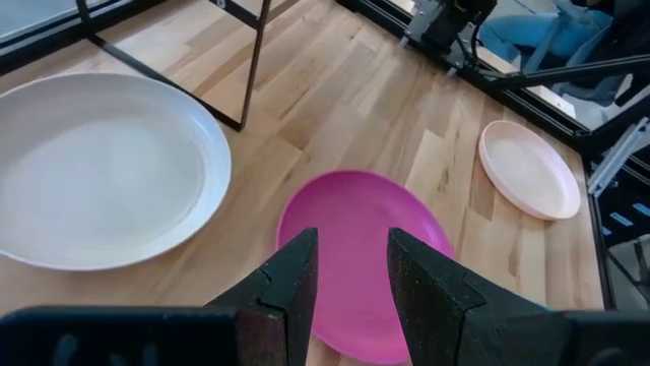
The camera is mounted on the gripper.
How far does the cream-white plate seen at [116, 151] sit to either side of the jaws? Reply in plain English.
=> Close to 21.1cm to the left.
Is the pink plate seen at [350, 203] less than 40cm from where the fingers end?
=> Yes.
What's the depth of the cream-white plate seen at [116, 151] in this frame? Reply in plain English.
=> 30.9cm from the camera.
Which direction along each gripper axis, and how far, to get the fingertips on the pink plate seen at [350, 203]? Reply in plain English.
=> Move the gripper 1.6cm to the right, 9.1cm down and 24.8cm forward.
